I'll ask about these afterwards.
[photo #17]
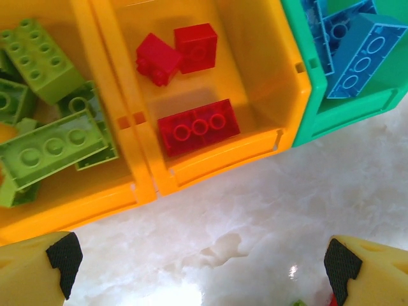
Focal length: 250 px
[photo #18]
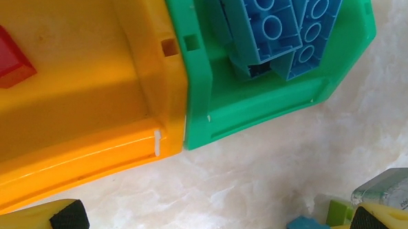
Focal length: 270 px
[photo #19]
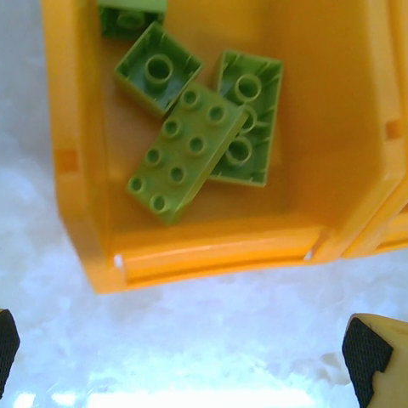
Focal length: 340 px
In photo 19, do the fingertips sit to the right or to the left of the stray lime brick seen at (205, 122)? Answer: left
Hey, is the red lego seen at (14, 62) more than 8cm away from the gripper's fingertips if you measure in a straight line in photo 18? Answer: yes
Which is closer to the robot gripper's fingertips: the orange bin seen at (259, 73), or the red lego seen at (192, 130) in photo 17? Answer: the red lego
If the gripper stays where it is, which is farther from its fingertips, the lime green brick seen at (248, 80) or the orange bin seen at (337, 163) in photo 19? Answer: the lime green brick
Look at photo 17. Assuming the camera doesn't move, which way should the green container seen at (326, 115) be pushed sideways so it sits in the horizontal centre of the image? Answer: left
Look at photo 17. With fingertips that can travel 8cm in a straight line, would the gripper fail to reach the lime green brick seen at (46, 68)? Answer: yes
